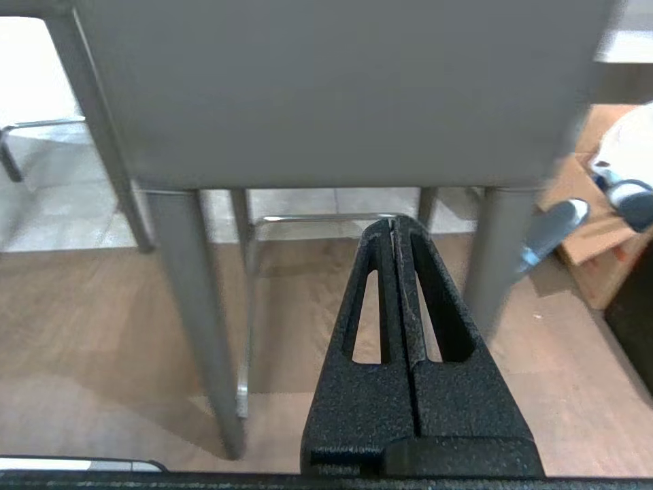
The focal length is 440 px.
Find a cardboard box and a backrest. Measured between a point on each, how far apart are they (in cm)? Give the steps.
Cardboard box: at (600, 250), depth ≈ 86.8 cm
Backrest: at (271, 92), depth ≈ 31.8 cm
Gap in the image plane ≈ 55.5 cm
Depth gap = 86.8 - 31.8 = 55.0 cm
Total distance = √(gap in the image plane² + depth gap²) = √(55.5² + 55.0²) = 78.1 cm
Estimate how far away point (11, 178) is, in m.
1.23
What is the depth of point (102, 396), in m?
0.78
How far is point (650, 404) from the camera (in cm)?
81.5
